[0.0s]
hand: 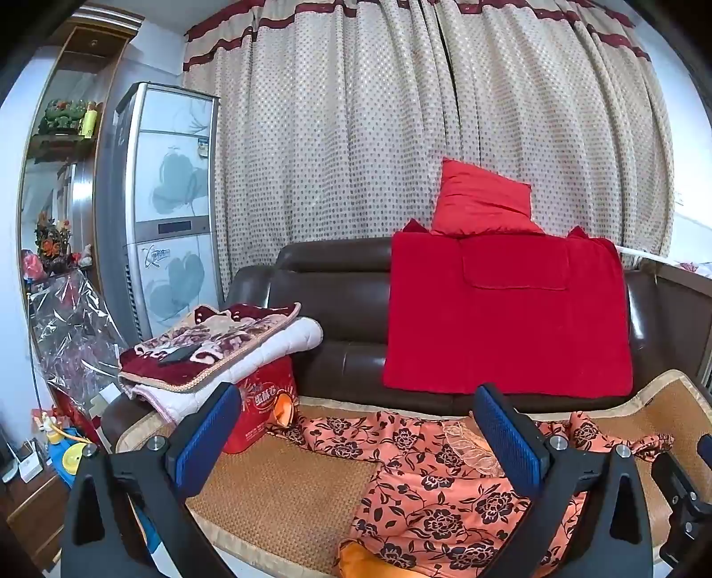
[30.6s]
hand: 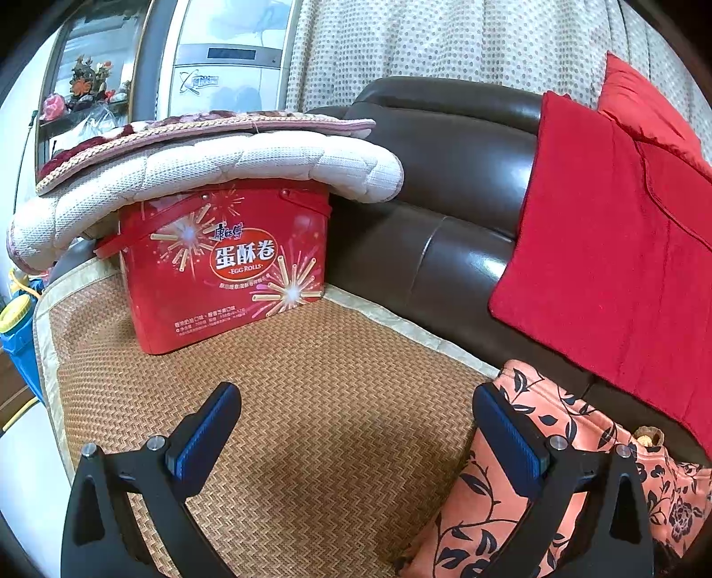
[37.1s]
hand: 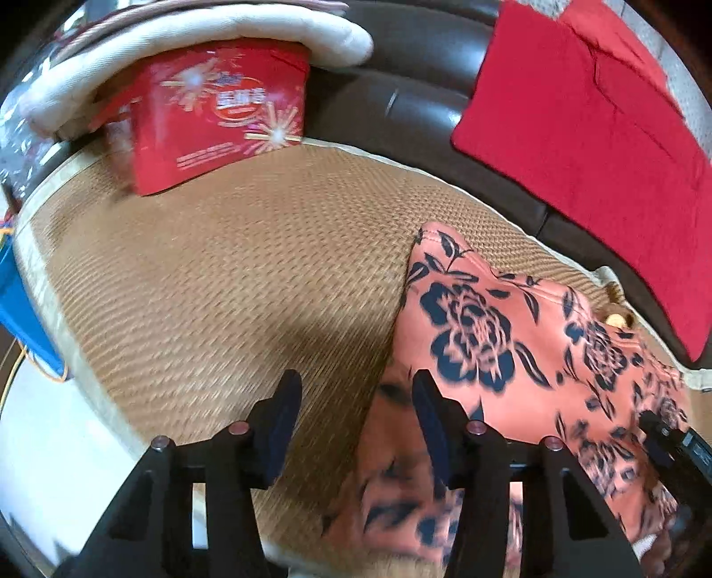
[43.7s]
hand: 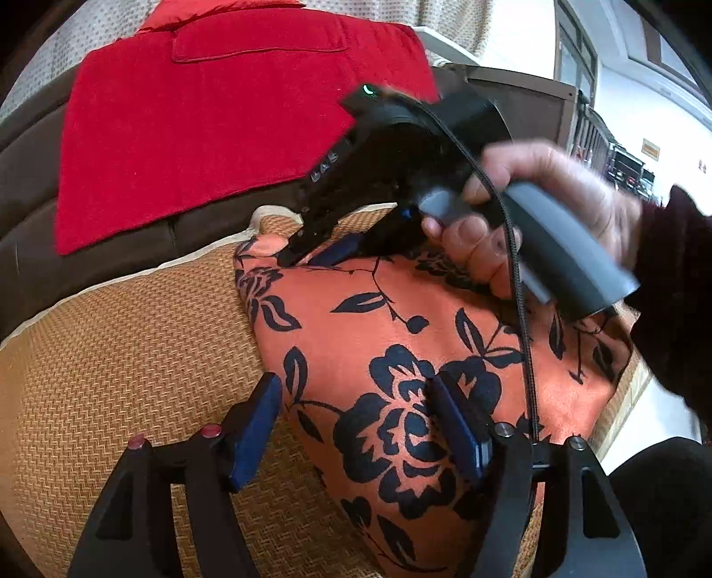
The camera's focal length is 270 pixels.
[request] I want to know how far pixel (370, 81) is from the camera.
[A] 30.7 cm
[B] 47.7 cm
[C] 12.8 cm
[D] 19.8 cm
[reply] B
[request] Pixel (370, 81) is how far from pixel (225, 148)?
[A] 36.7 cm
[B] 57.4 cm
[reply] A
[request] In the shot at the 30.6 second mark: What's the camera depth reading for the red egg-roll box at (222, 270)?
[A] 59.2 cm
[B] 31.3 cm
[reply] B
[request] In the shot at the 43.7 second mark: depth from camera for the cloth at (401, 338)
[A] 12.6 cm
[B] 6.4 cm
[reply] A
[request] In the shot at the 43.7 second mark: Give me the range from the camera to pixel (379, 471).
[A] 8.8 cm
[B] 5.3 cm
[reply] A
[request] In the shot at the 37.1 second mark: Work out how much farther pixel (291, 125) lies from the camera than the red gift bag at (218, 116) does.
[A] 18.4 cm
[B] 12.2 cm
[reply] B
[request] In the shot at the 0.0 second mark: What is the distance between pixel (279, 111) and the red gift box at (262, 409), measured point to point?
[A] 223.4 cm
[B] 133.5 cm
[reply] B
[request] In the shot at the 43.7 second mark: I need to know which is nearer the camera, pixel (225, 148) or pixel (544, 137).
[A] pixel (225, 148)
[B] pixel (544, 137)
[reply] A
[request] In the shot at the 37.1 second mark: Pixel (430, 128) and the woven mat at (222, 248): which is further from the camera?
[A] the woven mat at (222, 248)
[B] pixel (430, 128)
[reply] B
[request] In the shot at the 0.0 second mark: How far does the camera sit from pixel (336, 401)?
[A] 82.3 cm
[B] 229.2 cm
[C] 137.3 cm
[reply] A
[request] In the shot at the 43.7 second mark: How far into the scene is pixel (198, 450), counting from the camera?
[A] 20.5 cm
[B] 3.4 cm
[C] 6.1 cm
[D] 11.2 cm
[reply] C
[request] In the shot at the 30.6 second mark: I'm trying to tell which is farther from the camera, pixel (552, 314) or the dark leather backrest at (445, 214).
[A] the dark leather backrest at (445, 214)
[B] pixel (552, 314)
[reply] A
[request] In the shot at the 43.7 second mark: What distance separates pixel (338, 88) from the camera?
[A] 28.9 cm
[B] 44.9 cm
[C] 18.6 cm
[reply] B
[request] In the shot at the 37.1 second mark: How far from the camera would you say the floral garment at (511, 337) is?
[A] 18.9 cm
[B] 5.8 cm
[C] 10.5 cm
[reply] A
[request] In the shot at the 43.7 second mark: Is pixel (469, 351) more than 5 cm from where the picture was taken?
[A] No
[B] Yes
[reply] B
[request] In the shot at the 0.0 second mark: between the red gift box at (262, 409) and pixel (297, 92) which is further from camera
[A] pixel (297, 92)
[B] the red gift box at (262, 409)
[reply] A
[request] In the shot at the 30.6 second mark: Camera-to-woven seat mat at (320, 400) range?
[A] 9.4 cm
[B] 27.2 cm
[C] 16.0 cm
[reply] B
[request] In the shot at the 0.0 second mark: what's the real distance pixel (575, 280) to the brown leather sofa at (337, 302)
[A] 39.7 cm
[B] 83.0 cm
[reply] B
